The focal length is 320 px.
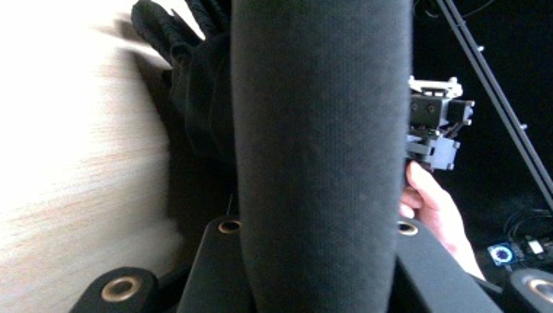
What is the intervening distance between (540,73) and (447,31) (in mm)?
322

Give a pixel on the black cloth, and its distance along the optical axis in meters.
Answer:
[319,127], 0.039 meters

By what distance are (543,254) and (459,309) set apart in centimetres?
150.3

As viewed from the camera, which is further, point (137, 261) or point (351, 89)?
point (137, 261)

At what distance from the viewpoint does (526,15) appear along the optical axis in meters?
1.030

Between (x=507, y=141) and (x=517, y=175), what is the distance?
12.9cm

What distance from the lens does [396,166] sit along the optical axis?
1.71 inches

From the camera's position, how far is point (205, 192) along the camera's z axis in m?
0.164

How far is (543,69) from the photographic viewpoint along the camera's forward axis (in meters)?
1.037

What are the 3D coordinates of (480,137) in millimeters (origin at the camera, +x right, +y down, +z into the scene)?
(743, -69, 1155)

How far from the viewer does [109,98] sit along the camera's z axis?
0.138 meters

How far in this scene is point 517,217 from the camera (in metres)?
1.174

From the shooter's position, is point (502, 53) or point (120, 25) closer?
point (120, 25)

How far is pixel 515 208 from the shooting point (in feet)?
3.829

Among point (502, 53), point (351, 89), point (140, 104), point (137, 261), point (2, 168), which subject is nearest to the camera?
point (351, 89)

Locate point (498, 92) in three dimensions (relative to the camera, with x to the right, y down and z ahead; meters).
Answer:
(0.760, -0.220, 1.088)

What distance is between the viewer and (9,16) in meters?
0.115
